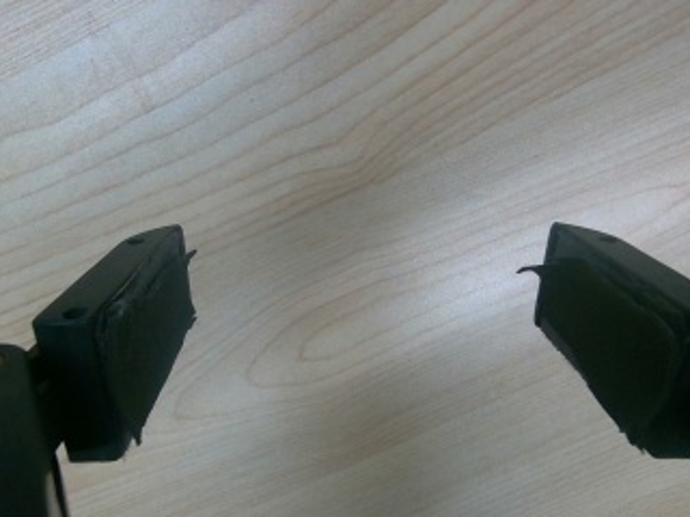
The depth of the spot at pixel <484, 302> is seventeen centimetres.
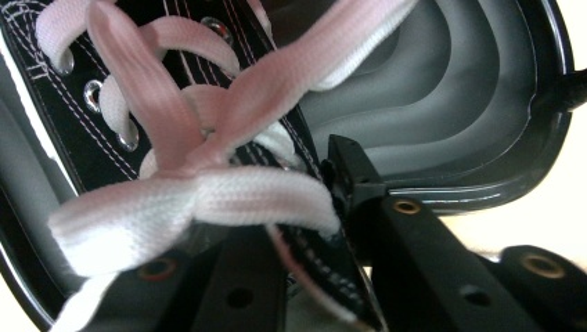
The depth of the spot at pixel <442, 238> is seven centimetres.
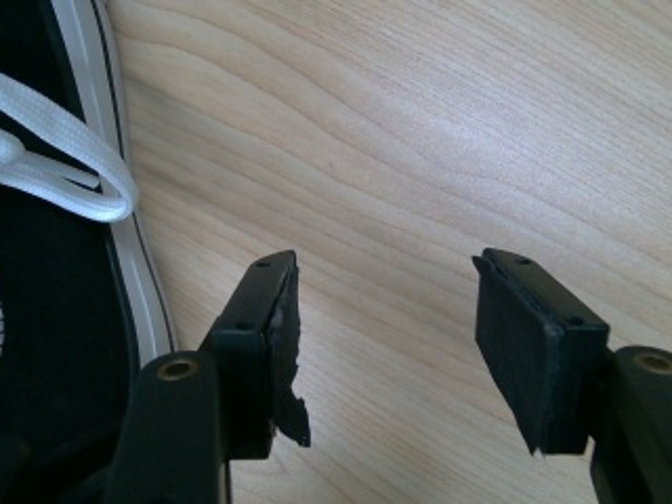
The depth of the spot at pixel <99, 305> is thirteen centimetres.
